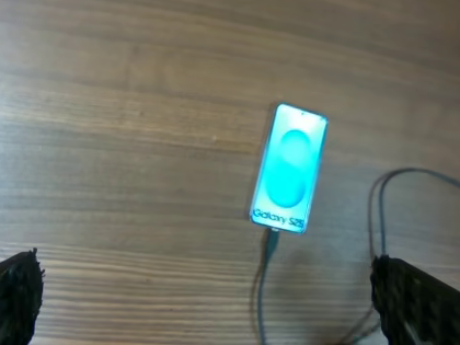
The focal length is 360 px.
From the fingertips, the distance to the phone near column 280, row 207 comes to 0.334 m.
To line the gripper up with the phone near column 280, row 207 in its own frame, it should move 0.078 m to the right and 0.173 m down.
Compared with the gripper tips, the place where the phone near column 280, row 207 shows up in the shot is higher.
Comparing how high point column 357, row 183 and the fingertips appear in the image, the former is higher.
